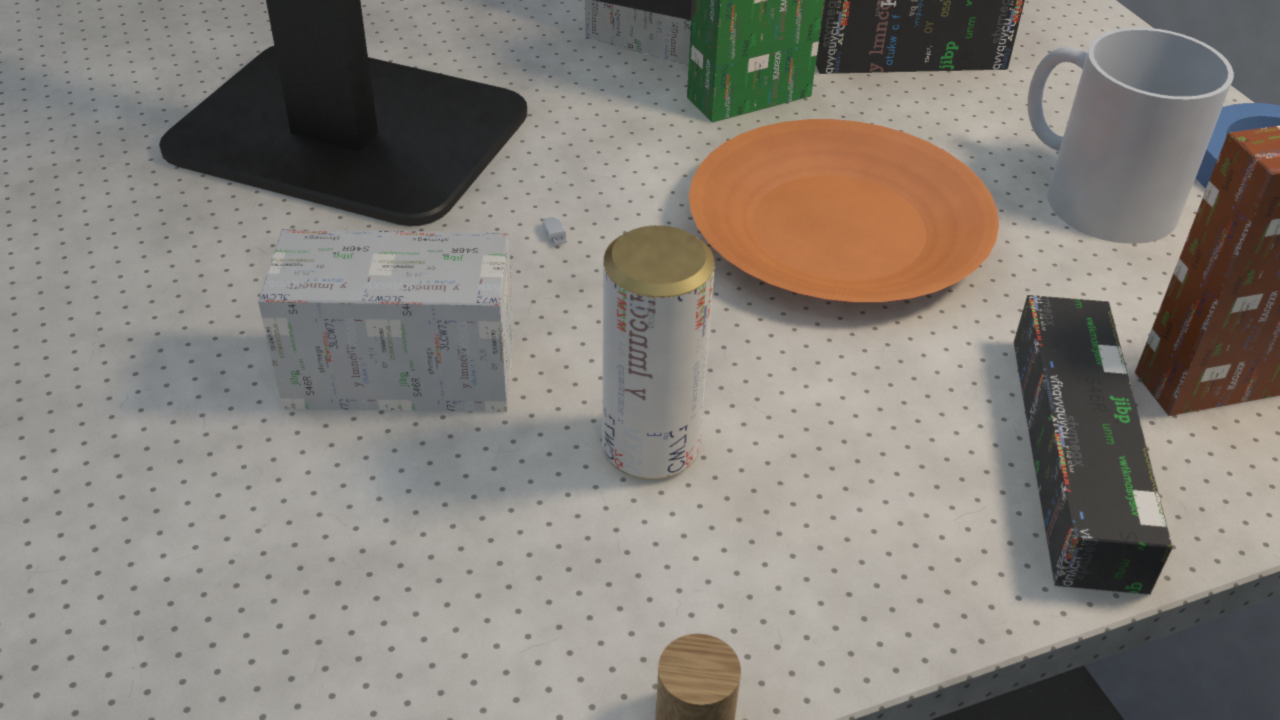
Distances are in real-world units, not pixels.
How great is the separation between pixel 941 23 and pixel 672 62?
0.21 metres

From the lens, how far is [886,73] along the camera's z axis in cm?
100.4

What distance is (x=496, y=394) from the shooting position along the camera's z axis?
0.71 metres

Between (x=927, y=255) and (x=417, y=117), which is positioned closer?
(x=927, y=255)

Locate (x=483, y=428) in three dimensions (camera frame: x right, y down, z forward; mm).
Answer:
(-86, 38, 715)

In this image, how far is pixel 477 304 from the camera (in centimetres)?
67.0

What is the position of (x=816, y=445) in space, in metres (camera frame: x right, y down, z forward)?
(0.097, 0.047, 0.711)

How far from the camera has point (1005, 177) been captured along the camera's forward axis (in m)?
0.91

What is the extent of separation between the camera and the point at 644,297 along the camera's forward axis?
0.60 meters

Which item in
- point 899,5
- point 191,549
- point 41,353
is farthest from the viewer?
point 899,5

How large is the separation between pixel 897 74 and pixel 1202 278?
1.240 ft

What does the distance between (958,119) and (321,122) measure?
45.9 centimetres

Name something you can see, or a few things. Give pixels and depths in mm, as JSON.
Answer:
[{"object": "mug", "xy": [1131, 131], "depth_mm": 800}, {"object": "can", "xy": [655, 349], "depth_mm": 622}]

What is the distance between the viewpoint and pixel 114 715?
0.58 m

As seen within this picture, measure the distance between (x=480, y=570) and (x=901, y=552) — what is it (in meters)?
0.21

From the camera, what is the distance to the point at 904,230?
85.0cm

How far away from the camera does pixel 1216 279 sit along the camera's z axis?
0.67m

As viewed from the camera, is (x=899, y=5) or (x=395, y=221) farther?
(x=899, y=5)
